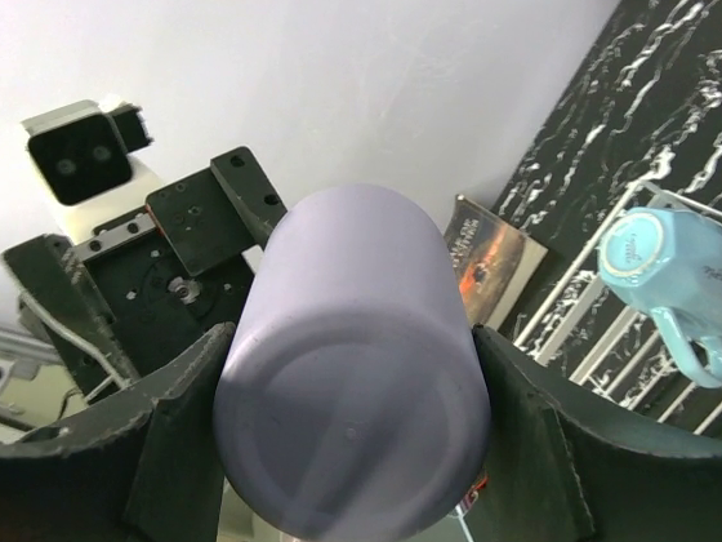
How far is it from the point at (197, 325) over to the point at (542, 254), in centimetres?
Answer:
Looks like 49.6 centimetres.
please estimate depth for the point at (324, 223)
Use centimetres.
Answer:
Depth: 13.8 centimetres.
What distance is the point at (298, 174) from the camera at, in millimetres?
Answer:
Looks like 739 millimetres.
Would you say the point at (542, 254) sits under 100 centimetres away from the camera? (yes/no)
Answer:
yes
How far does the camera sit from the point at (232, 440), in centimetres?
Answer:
Its depth is about 10.6 centimetres.
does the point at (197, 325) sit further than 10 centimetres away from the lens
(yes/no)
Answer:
yes
